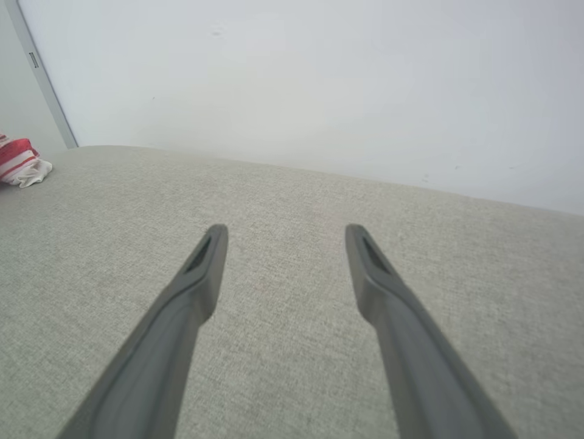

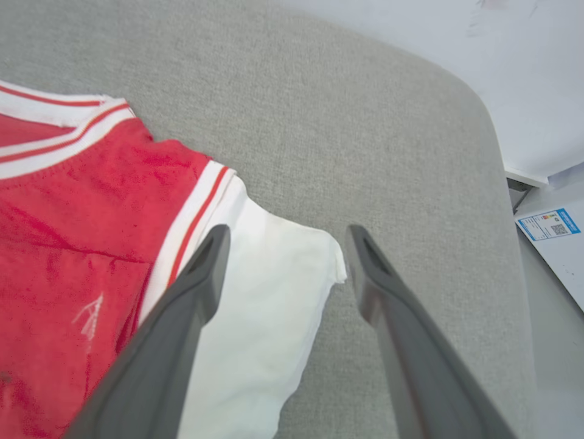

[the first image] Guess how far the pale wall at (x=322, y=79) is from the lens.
467 mm

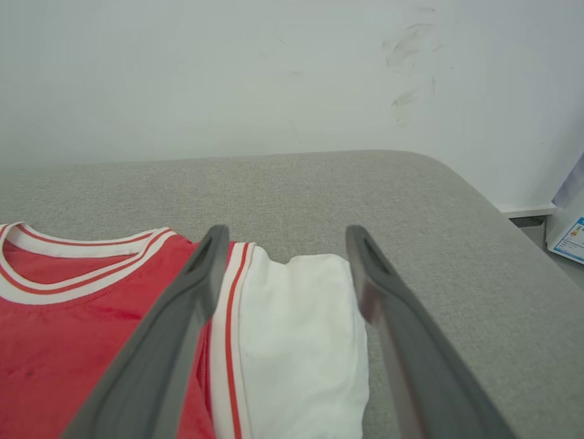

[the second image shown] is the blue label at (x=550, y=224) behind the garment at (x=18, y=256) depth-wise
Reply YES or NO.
YES

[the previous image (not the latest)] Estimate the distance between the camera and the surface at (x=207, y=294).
84 mm

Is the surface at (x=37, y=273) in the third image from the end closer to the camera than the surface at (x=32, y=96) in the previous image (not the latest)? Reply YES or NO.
NO

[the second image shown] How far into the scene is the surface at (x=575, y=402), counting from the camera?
702 mm

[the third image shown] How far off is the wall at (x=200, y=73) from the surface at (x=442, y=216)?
416 mm

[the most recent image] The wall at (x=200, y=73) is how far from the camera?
470 mm

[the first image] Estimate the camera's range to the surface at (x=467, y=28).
362 mm

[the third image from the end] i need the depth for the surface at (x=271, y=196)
313 mm

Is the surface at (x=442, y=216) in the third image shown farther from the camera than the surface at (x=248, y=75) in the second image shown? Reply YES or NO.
YES

